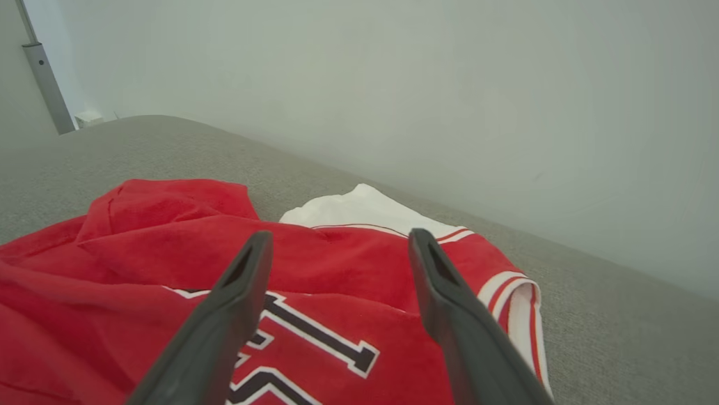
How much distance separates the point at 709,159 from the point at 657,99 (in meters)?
0.081

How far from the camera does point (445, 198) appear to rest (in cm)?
50.9

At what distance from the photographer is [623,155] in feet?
1.261

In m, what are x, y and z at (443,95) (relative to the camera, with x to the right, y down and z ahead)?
(0.109, -0.138, 0.462)

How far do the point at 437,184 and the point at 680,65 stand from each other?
283 mm

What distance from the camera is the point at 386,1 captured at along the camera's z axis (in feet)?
1.499

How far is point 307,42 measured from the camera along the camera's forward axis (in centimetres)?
53.4

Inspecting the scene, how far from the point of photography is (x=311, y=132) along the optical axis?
23.19 inches

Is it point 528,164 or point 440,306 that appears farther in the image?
point 528,164

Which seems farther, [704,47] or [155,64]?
[155,64]

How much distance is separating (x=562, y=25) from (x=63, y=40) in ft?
3.558

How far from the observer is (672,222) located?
0.379 m

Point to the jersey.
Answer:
(79, 282)

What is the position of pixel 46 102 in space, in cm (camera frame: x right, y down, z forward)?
(-78.5, -25.3, 83.6)

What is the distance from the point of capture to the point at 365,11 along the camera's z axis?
474 millimetres

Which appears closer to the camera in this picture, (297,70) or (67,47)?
(297,70)

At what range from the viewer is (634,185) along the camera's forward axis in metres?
0.388

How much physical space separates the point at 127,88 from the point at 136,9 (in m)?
0.194
